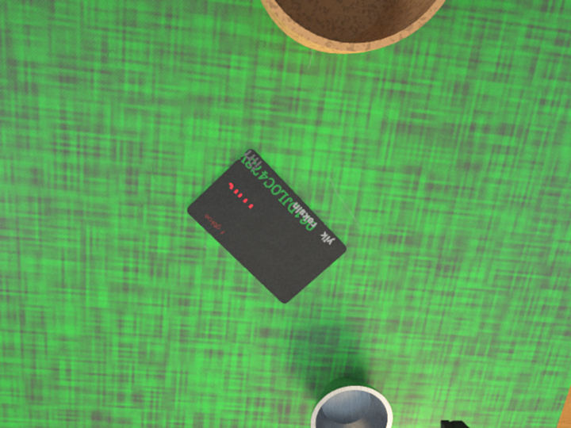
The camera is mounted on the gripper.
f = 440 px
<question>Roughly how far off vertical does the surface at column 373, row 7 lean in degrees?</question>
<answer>90</answer>
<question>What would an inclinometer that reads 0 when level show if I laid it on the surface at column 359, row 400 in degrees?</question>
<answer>0</answer>
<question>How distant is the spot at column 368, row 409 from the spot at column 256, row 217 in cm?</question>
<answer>15.3</answer>
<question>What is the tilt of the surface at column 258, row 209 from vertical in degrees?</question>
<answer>90</answer>
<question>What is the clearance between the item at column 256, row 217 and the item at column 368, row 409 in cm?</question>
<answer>6.0</answer>
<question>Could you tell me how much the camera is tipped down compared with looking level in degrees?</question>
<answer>74</answer>
